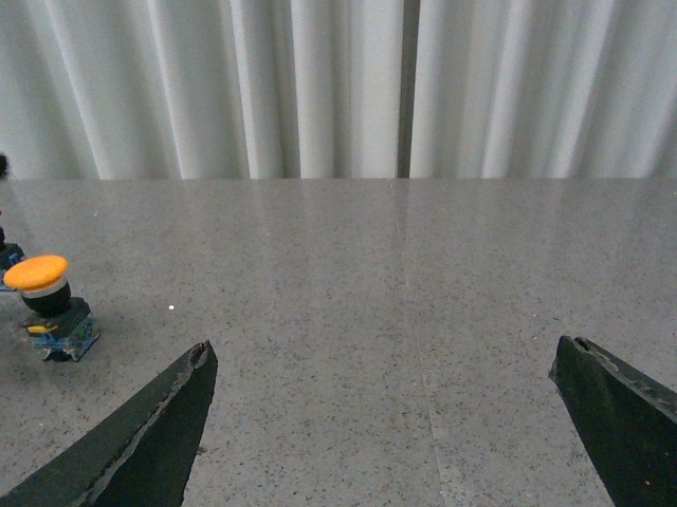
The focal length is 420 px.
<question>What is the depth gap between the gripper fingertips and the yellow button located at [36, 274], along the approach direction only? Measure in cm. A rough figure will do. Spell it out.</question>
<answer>Seventeen centimetres.</answer>
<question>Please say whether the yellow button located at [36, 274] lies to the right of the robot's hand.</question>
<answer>No.</answer>
